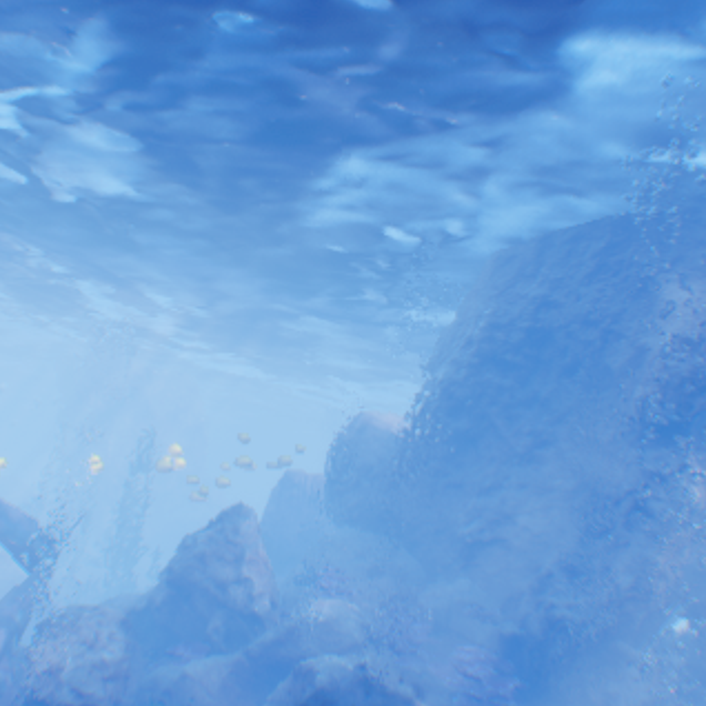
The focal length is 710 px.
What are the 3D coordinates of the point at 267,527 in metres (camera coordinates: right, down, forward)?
(-3.16, 6.19, 26.67)

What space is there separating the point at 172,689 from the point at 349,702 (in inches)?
165

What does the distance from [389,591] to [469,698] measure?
4346mm

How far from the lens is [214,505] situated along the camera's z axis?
52.9 meters

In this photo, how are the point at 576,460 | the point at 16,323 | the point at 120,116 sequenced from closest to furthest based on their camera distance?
1. the point at 120,116
2. the point at 576,460
3. the point at 16,323

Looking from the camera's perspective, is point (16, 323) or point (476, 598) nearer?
point (476, 598)

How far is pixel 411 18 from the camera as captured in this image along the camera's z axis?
10278 millimetres

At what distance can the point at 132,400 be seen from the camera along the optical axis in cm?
5035

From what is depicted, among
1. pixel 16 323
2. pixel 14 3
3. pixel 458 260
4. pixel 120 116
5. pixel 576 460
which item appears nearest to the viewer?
pixel 14 3

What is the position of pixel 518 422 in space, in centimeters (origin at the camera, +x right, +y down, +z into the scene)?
(410, 164, 1821)

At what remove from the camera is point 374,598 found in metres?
19.1

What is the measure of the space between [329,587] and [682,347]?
418 inches

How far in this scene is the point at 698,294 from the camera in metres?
14.6

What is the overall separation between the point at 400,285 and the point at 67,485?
39.3 m

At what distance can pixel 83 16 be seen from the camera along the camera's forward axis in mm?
11213

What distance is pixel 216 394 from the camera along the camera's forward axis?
65094 mm

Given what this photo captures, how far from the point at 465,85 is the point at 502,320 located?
777 cm

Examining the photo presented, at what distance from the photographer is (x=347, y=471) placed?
22.4 meters

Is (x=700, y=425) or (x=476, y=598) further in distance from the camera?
(x=476, y=598)

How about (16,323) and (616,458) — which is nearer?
(616,458)

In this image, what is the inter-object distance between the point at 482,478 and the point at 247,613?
664 cm

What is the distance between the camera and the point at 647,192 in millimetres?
14901

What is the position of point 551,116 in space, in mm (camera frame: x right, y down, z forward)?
(3556, -4286, 12478)
